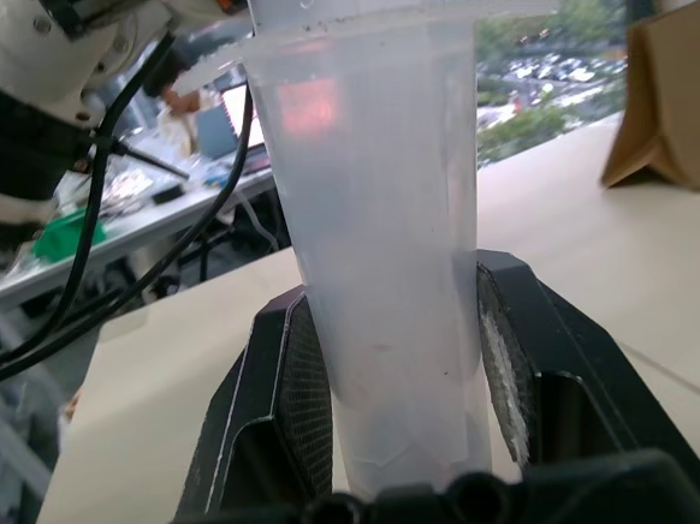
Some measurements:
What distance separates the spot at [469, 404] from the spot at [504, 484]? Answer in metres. 0.04
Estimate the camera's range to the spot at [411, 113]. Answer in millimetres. 73
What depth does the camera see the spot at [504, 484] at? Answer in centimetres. 6
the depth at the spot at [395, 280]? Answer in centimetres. 8
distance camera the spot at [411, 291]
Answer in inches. 3
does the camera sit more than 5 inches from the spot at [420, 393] No.
